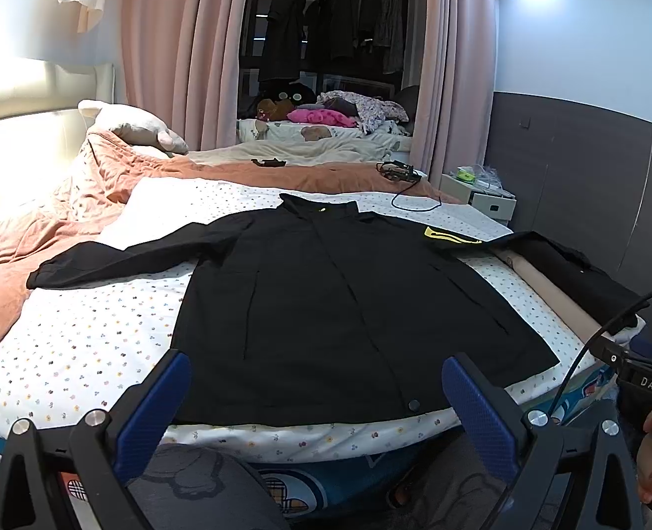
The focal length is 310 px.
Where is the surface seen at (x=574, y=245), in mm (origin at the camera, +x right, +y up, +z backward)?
(1370, 106, -1265)

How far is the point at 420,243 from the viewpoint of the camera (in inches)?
29.29

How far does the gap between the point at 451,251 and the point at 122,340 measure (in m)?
0.717

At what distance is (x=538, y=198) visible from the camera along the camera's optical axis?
1.512 m

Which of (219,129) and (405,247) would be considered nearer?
(405,247)

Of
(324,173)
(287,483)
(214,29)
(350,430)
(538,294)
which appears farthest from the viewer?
(214,29)

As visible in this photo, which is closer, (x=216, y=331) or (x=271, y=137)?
(x=216, y=331)

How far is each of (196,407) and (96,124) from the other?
3.710ft

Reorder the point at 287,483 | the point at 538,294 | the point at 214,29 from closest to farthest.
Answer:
the point at 287,483 → the point at 538,294 → the point at 214,29

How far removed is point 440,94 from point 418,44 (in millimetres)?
826

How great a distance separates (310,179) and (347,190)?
0.137m

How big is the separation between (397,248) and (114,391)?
0.624 metres

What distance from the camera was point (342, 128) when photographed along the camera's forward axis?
179.2 cm

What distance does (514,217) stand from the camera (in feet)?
5.645

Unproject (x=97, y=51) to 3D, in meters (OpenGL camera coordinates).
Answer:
(-1.293, 1.234, -1.044)

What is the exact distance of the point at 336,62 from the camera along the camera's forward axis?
2125mm

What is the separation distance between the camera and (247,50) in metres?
1.893

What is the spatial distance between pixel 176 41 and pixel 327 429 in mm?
1915

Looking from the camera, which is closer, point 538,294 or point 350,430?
point 350,430

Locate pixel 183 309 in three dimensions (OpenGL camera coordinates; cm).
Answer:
(-21.0, -6.6, -41.4)

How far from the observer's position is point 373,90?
242.8 centimetres

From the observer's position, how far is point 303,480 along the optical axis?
0.366 m

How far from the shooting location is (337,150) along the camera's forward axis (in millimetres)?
1360
